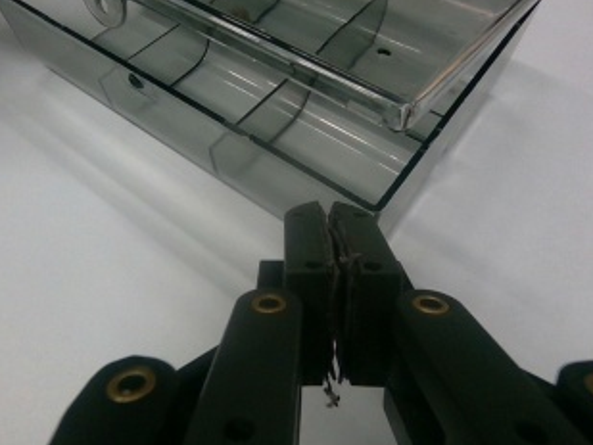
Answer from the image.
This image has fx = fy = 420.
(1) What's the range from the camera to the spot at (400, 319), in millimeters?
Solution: 69mm.
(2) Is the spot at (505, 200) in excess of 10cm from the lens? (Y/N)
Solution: Y.
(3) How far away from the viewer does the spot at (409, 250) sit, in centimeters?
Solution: 15.3cm.
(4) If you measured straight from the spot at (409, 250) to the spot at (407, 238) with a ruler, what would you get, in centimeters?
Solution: 0.5cm.
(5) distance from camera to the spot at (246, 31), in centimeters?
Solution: 18.0cm.
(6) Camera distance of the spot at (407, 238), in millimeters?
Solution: 155mm.
